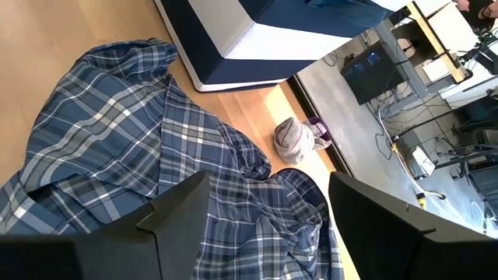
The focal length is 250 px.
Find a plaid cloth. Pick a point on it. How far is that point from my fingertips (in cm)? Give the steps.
Where the fingertips would meet: pixel (274, 182), depth ≈ 10.9 cm
Plaid cloth: pixel (123, 138), depth ≈ 22.6 cm
Forward = object depth − fingertip depth = 22.6 − 10.9 = 11.7 cm
Right of the fingertips ≈ -12.3 cm
Down from the fingertips ≈ -1.9 cm
Total distance = √(forward² + right² + down²) = √(11.7² + (-12.3)² + (-1.9)²) = 17.1 cm
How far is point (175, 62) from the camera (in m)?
0.36
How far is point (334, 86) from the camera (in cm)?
240.5
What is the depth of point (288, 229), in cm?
27.3
